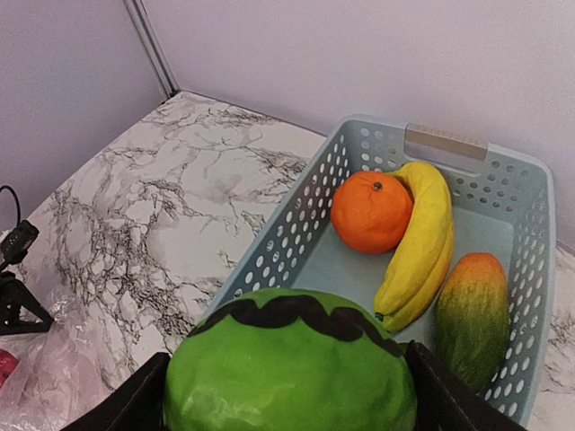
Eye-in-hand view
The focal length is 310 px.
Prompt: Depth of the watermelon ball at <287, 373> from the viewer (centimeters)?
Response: 6.0 cm.

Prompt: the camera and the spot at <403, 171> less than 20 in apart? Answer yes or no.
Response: Yes.

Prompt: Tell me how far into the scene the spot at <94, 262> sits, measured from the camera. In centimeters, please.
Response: 36.1 cm.

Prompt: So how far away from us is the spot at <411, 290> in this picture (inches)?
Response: 8.1 in.

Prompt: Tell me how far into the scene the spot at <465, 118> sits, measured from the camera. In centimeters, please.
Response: 26.1 cm.

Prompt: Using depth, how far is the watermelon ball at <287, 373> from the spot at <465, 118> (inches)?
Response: 11.8 in.

